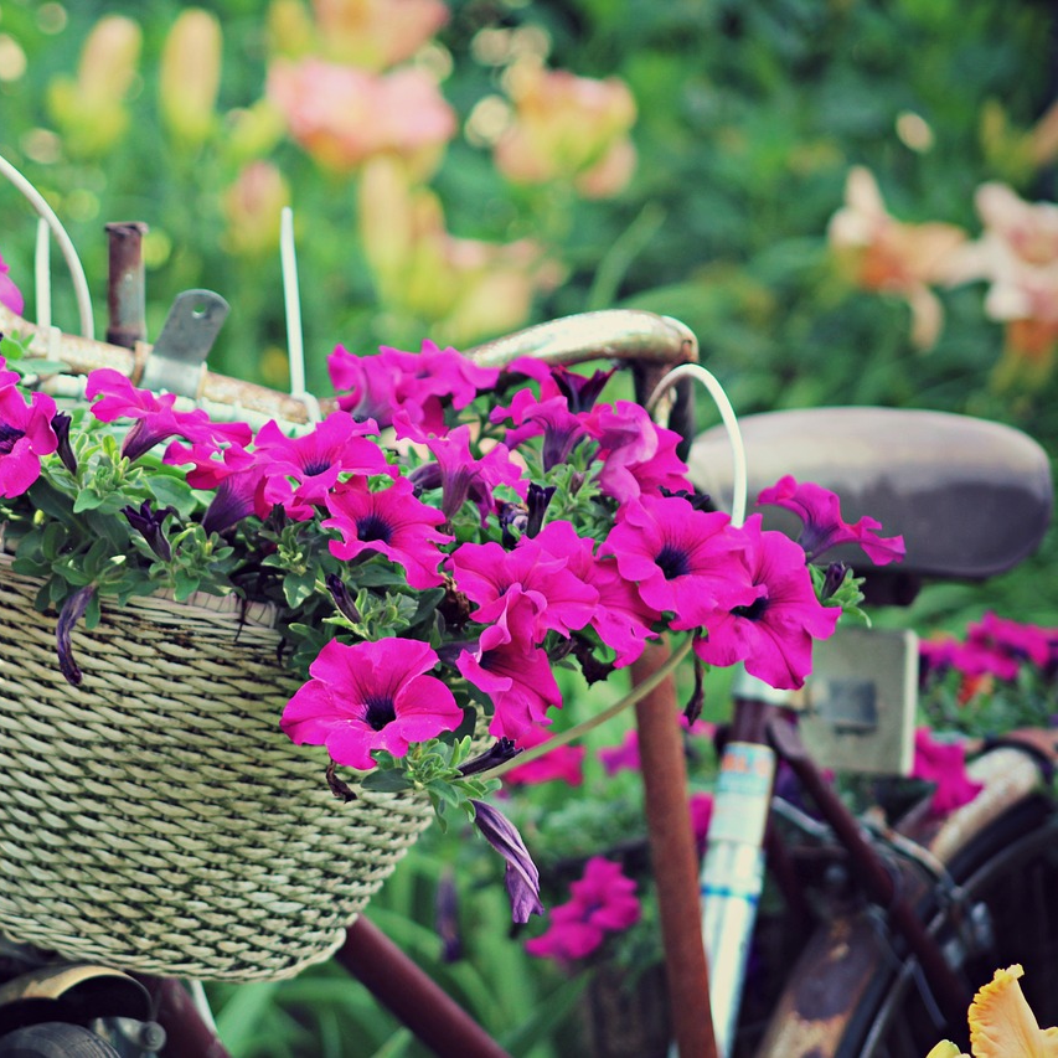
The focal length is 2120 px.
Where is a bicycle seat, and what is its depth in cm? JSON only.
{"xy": [898, 481], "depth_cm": 134.3}
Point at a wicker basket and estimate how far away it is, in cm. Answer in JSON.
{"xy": [112, 779], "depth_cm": 95.6}
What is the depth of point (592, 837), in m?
1.55
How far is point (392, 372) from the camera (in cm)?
104.5
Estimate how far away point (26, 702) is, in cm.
95.2
